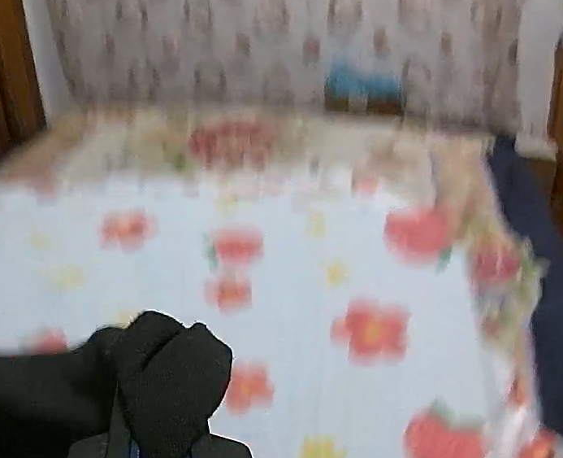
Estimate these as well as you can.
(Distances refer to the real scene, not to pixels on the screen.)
- dist the point at [163, 259] to the point at [536, 32]: 2.2m
- the point at [506, 18] distance from viewpoint: 1.9m
- camera range to the point at [369, 76]: 2.1m
- the point at [369, 76] ↔ the point at [114, 64] distance: 1.2m
- estimated depth of the point at [114, 64]: 2.3m
- depth excess of the point at [536, 32] over the point at [163, 259]: 1.5m
- the point at [143, 101] camera range: 2.4m
- the point at [143, 101] ↔ the point at [545, 251] distance: 2.0m
